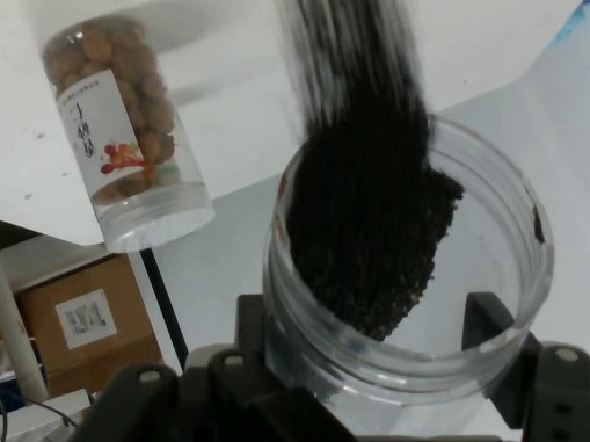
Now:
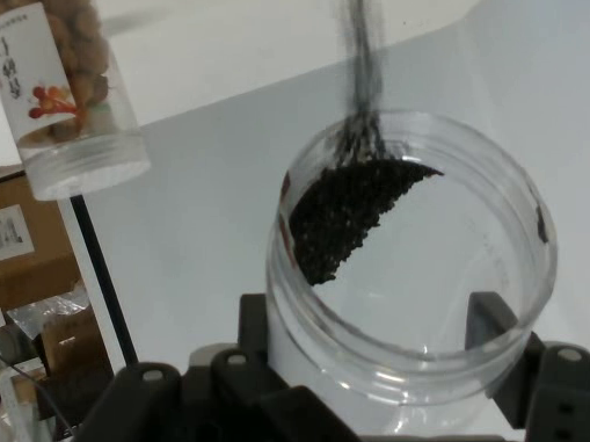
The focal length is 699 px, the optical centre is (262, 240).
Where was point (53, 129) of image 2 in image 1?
[124, 185]
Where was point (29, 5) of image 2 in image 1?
[100, 72]
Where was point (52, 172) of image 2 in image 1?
[123, 222]
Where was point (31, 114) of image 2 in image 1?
[103, 170]
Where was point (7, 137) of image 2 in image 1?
[88, 213]
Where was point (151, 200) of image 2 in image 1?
[225, 273]
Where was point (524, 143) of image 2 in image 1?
out of view
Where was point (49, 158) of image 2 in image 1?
[120, 210]
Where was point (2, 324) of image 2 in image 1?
[87, 405]
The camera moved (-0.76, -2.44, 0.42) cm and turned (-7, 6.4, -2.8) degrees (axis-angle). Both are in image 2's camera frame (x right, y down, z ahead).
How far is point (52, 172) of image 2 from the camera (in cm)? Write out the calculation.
Same point in image 1: (123, 222)
Lens distortion: small
With the camera's turn undone = (123, 222) rotated by (7, -6.4, 2.8) degrees = (41, 125)
Disparity in y = 125 - 172 = -47 px
Pixels from centre = 125 - 240 = -115 px
Depth = (focal length * move down - pixels from centre * move ahead) / disparity = (699 * (-2.44) - (-115) * 0.42) / (-47) = (-1705.56 - (-48.3)) / (-47) = -1657.26 / (-47) = 35.3 cm
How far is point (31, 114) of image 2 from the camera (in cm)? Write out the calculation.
Same point in image 1: (103, 170)
Lens distortion: small
With the camera's turn undone = (103, 170) rotated by (7, -6.4, 2.8) degrees = (20, 68)
Disparity in y = 68 - 114 = -46 px
Pixels from centre = 68 - 240 = -172 px
Depth = (focal length * move down - pixels from centre * move ahead) / disparity = (699 * (-2.44) - (-172) * 0.42) / (-46) = (-1705.56 - (-72.24)) / (-46) = -1633.32 / (-46) = 35.5 cm
